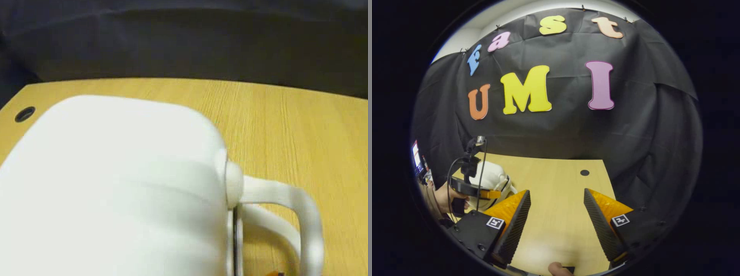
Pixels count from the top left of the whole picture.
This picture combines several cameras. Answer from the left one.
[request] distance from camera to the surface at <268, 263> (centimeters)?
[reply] The camera is 21cm from the surface at <268, 263>.
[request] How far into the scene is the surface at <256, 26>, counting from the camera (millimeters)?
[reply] That's 415mm.
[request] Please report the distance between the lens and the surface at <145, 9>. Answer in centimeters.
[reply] It's roughly 43cm from the lens.
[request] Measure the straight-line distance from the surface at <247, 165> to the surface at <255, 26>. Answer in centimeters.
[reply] They're about 29cm apart.
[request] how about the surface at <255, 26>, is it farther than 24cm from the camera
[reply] yes
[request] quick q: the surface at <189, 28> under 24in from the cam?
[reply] yes
